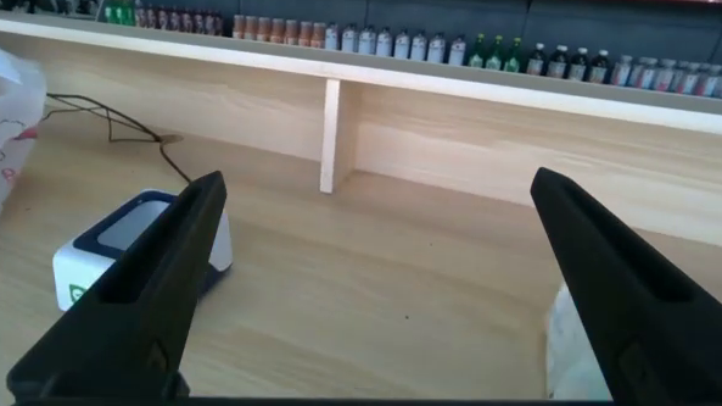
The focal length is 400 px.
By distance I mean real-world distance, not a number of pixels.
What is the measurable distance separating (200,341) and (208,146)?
36.6 cm

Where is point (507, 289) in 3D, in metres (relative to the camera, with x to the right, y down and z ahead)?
(0.116, 0.070, 0.321)

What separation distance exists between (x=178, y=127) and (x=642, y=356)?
0.652m

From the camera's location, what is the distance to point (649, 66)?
1366 mm

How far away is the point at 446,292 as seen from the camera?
1.024 ft

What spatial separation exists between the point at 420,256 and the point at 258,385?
0.175 m

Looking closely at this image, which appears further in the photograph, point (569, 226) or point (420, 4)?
point (420, 4)

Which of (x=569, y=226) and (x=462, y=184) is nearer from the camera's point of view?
(x=569, y=226)

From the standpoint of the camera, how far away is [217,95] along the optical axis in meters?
0.558

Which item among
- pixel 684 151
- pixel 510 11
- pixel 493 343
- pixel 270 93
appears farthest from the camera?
pixel 510 11

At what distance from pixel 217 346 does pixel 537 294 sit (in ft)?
0.789

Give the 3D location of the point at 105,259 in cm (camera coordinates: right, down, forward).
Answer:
(-17.0, 3.7, 25.9)

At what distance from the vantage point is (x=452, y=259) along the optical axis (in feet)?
1.154

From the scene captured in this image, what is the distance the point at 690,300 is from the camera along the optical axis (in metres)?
0.078

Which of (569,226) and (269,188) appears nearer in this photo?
(569,226)

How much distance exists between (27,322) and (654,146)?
1.752ft

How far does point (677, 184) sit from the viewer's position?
1.297 feet

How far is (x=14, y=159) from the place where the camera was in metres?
0.412

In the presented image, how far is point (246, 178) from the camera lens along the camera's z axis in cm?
47.2

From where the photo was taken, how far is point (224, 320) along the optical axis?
0.883ft

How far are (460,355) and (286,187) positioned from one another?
27.6 cm

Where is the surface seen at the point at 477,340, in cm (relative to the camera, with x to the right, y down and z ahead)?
(7.8, 9.3, 27.0)

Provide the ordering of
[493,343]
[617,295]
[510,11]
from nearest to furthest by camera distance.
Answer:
[617,295] → [493,343] → [510,11]
